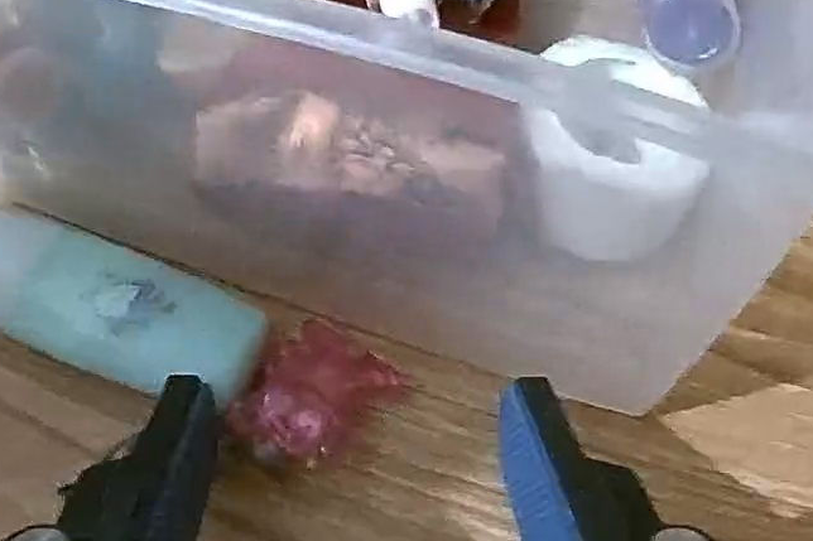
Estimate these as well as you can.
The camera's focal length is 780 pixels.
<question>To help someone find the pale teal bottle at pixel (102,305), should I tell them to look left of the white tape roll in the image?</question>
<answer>yes</answer>
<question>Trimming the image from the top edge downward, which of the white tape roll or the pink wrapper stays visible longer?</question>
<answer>the pink wrapper</answer>
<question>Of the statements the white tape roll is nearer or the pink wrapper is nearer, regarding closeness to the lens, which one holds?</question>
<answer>the white tape roll is nearer</answer>
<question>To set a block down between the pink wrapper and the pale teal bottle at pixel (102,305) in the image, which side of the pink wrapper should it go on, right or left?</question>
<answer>left</answer>
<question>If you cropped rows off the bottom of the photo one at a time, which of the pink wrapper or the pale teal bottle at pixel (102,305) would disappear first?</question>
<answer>the pink wrapper</answer>
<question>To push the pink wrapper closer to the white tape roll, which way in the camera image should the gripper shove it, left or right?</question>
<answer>right</answer>
